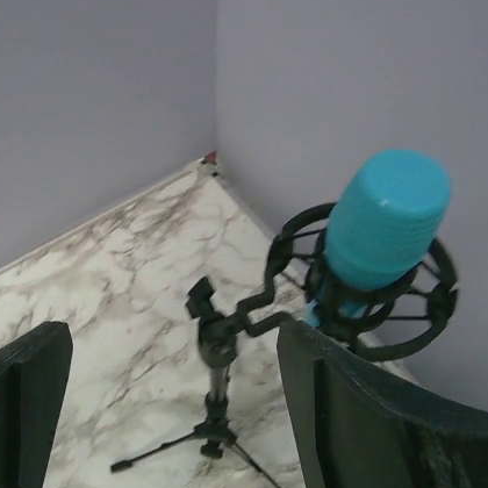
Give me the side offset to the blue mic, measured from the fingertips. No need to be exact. 3 in right.
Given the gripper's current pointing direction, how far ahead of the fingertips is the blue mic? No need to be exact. About 2 in.
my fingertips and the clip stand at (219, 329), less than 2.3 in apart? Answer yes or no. No.
